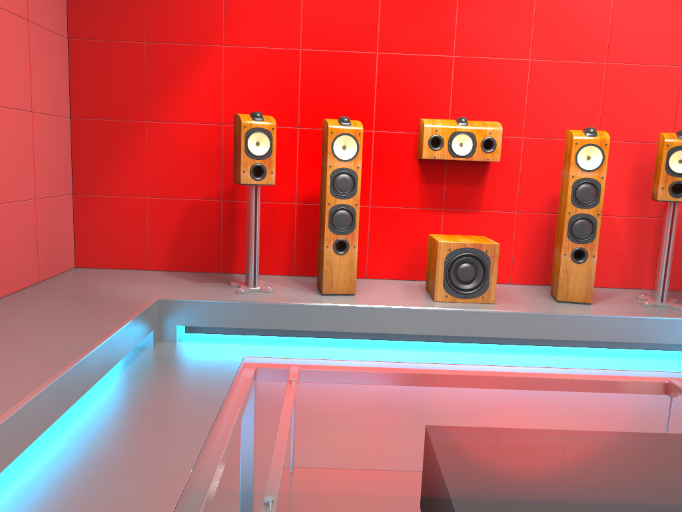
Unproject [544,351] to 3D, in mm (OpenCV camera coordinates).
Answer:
(1190, 555, 3454)

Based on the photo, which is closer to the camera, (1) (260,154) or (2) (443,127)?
(1) (260,154)

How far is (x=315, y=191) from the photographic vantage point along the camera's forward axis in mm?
3980

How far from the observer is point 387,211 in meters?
4.01

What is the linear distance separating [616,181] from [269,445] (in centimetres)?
386

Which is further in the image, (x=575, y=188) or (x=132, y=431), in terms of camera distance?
(x=575, y=188)

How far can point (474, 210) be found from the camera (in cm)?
401

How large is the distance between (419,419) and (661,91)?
389 centimetres

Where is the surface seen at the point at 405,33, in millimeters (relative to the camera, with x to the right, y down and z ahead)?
(416, -1438, 3823)

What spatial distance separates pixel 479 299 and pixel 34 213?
2663 mm

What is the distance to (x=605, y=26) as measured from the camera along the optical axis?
12.6ft

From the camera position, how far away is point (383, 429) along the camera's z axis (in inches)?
31.7

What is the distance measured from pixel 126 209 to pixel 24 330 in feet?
4.96

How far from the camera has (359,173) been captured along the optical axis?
344 cm

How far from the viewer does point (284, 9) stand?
3792 millimetres

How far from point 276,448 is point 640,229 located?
3956 mm

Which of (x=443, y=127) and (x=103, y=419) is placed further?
(x=443, y=127)

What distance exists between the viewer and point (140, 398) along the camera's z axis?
8.38 ft

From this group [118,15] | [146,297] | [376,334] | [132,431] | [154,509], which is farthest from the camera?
[118,15]

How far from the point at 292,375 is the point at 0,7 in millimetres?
3031

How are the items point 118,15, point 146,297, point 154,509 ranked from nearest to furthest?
point 154,509, point 146,297, point 118,15

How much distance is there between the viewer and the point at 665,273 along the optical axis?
361cm

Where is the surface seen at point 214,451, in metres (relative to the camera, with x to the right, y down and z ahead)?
(-0.16, 0.24, 0.72)
